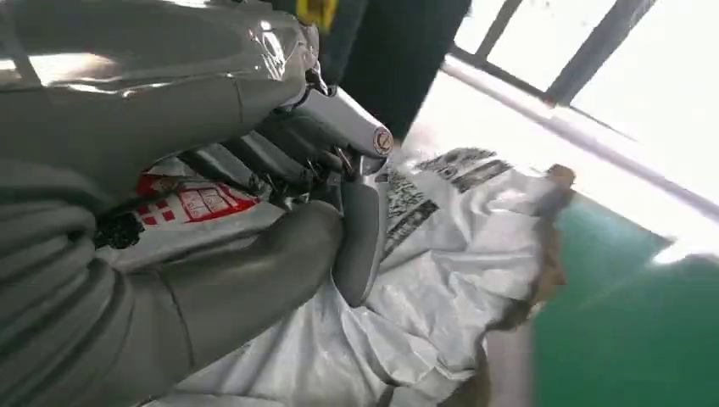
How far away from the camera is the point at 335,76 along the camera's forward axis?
0.17m

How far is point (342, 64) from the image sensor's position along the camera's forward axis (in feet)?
0.55

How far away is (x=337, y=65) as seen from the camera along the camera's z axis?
0.17 metres
